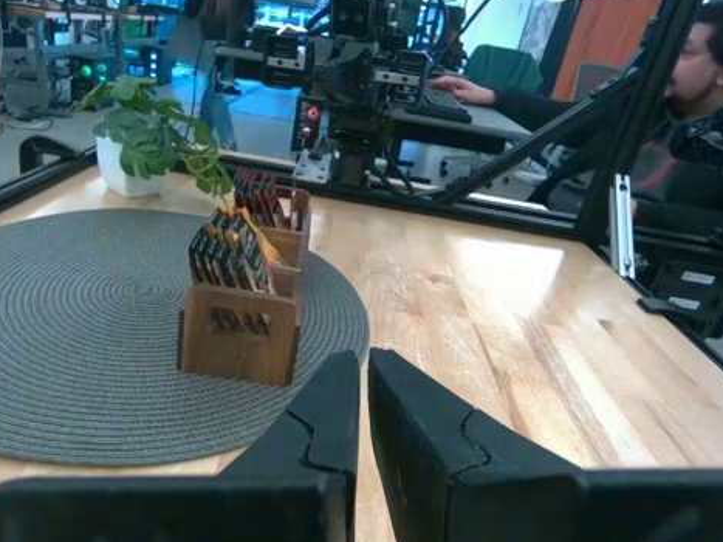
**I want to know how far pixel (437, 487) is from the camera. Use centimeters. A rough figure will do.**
Looks like 7 cm.

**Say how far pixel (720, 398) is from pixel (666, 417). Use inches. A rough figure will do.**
Roughly 3 in.

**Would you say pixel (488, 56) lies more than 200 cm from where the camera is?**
Yes.

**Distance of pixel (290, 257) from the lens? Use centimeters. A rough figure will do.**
The depth is 45 cm.

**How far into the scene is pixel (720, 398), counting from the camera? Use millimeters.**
445 mm.

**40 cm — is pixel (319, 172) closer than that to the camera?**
No.

